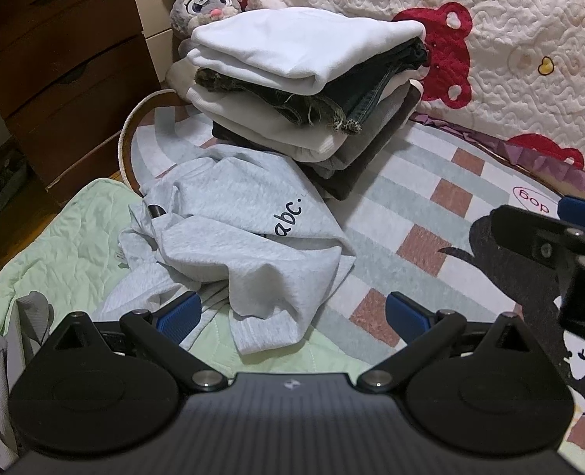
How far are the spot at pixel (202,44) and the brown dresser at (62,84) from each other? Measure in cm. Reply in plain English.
Straight line: 31.0 cm.
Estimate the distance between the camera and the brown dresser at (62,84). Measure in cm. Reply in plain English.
About 35.4 cm from the camera.
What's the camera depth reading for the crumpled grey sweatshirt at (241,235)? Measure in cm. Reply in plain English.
It's 30.5 cm away.
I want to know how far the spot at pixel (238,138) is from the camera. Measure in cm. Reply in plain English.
44.0 cm.
